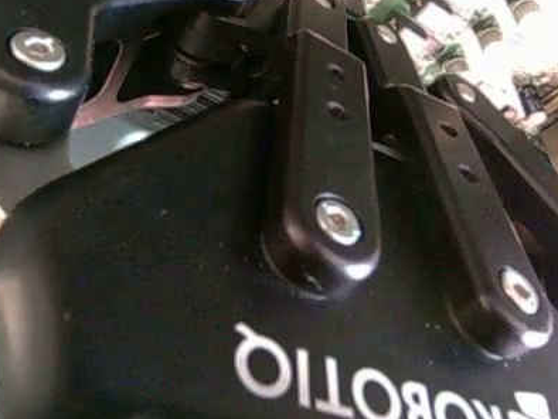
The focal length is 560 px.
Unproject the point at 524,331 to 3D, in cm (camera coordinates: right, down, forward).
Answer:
(3.4, 1.7, 8.1)

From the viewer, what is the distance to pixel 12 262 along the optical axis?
0.06m

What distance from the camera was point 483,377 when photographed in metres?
0.08

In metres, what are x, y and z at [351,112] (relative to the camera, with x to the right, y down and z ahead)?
(0.013, -0.017, 0.099)

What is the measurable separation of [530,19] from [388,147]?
7.4 cm

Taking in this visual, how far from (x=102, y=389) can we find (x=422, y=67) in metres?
0.14

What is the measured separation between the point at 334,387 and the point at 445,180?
0.04 m

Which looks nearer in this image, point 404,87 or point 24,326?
point 24,326

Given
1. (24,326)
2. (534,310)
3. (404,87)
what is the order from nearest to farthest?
(24,326), (534,310), (404,87)

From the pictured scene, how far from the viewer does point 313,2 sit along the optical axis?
0.12m

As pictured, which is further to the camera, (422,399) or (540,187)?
(540,187)

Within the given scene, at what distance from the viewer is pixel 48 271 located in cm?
6.3

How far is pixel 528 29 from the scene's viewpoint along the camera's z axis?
157 mm

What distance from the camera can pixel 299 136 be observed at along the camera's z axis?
88mm

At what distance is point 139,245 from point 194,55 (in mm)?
63

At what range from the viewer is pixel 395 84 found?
119 mm

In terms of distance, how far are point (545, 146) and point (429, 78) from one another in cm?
4.5

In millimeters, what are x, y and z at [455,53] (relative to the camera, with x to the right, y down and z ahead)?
(52, -46, 164)

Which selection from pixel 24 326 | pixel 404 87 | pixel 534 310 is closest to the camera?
pixel 24 326

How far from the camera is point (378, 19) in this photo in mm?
155

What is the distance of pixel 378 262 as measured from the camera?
0.285ft

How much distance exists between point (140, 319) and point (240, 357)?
12 millimetres
